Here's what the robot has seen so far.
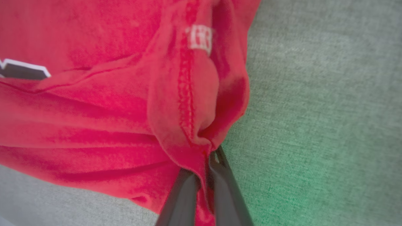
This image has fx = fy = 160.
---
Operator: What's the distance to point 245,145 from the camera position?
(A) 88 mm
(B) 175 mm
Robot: A
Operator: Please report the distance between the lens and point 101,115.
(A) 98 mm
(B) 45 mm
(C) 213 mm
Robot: A
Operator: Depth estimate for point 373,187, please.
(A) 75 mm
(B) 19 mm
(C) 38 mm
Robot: A
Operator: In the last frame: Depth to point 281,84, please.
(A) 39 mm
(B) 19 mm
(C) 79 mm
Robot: C
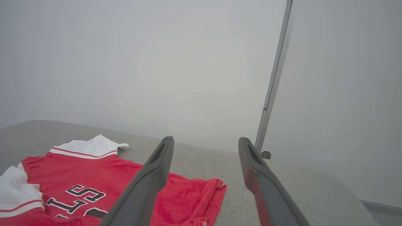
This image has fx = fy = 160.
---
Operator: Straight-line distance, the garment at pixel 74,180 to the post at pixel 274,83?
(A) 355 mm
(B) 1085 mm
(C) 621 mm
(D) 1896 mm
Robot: C
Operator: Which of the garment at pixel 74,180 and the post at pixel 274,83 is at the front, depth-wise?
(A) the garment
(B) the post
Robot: A
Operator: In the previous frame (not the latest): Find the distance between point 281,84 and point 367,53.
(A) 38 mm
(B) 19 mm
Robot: A
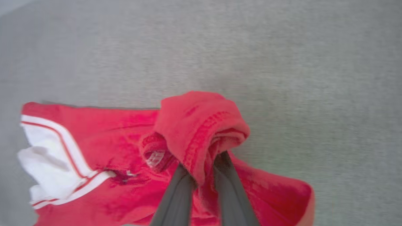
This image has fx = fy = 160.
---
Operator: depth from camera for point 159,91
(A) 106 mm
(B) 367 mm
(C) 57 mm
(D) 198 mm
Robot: D
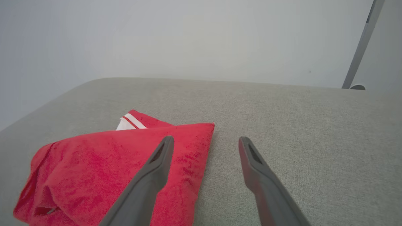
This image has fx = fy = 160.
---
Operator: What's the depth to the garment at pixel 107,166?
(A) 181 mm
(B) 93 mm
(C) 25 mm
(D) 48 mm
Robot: A
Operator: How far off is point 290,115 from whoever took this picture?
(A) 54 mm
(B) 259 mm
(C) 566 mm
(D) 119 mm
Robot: B
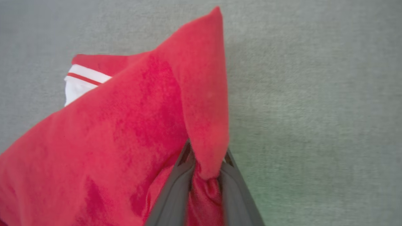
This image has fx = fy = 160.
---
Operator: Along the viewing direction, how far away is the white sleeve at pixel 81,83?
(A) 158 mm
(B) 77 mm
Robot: A
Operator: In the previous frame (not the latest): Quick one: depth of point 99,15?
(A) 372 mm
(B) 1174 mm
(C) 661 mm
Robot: C
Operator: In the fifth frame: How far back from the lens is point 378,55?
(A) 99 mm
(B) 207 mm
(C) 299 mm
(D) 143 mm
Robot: D
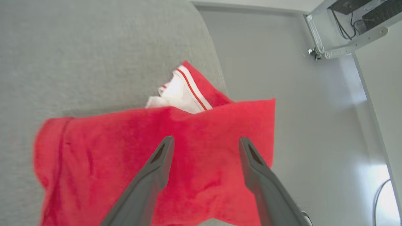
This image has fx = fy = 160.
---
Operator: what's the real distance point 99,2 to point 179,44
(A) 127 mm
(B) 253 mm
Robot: A
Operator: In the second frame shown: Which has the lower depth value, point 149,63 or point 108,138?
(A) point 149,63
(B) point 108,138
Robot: B
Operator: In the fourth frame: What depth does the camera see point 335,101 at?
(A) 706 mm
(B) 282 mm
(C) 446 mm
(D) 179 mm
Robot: B
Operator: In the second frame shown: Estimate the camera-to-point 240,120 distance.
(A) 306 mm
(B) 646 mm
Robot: B
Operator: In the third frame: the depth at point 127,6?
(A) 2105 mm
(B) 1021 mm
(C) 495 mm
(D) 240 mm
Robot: D
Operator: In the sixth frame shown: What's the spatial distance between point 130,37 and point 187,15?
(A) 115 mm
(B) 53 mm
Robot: A
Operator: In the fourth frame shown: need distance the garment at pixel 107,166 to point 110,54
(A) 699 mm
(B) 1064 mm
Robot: A
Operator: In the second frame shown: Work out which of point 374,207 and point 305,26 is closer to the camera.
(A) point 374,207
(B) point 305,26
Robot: B
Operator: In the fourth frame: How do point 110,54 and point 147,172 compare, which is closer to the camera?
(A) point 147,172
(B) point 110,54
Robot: A
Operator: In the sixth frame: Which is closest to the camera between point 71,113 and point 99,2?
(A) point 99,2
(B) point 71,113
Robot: B
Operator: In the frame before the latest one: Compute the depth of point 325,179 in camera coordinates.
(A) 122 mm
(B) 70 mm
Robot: A
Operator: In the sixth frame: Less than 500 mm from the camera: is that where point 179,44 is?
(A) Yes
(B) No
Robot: A
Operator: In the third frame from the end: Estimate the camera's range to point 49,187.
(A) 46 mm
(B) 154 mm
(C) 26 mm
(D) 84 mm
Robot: B
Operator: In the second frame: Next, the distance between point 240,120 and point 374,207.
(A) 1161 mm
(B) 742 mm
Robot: B
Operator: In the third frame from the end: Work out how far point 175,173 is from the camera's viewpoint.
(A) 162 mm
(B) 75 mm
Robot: A
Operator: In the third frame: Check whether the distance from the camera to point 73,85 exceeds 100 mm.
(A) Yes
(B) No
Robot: A
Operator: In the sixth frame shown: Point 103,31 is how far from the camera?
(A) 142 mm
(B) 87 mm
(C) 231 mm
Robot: C
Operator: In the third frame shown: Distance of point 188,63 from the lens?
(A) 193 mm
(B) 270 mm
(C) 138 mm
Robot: A
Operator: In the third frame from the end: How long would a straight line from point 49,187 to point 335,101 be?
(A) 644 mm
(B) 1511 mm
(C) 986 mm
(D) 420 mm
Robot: D
